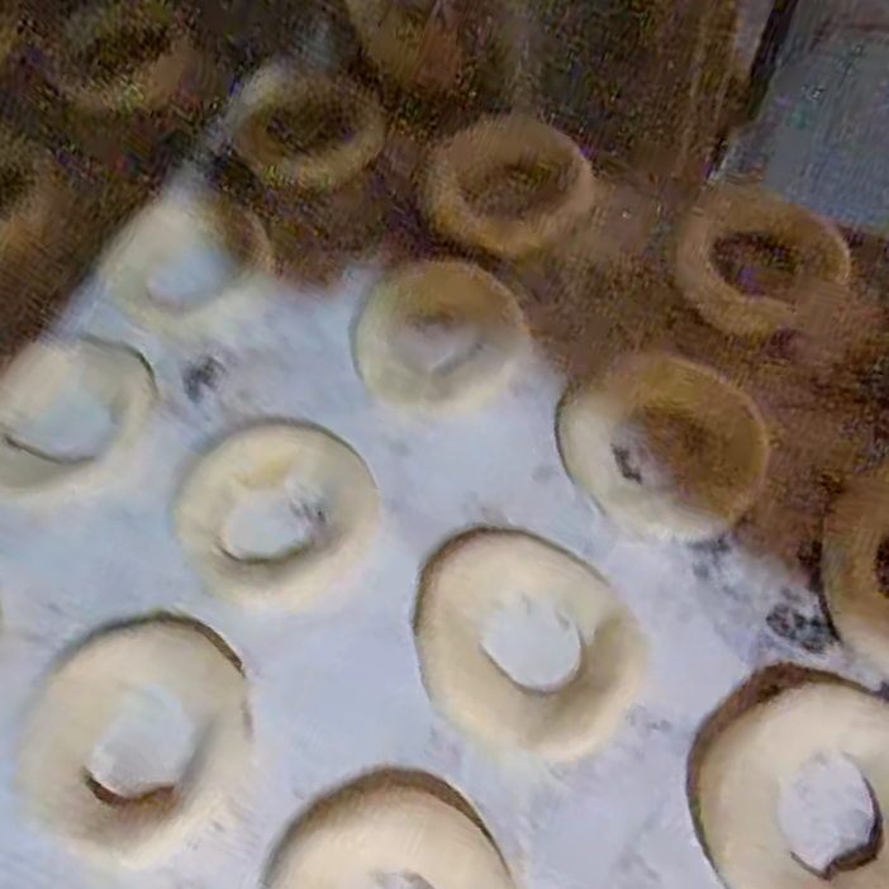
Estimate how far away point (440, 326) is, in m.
0.290
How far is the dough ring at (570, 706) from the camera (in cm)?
24.8
